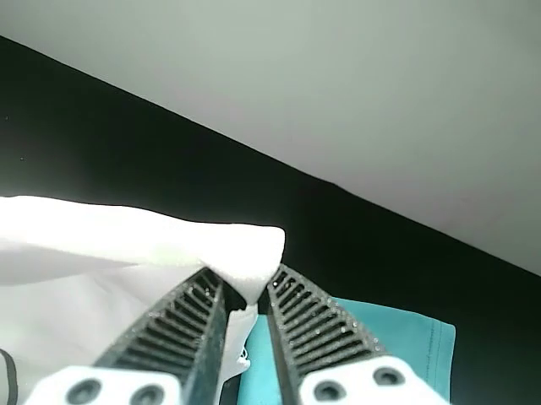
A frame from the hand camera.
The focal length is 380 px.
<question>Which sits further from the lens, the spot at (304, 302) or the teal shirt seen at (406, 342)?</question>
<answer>The teal shirt seen at (406, 342), I'd say.</answer>
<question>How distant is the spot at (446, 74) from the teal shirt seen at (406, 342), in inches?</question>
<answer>The distance is about 8.6 in.</answer>
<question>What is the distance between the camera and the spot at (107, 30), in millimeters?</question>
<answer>Maybe 354 mm.</answer>
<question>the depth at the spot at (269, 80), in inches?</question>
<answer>Looks like 13.6 in.</answer>
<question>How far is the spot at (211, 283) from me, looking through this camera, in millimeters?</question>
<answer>The camera is 114 mm from the spot at (211, 283).</answer>
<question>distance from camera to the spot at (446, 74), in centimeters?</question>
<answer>29.5 cm.</answer>
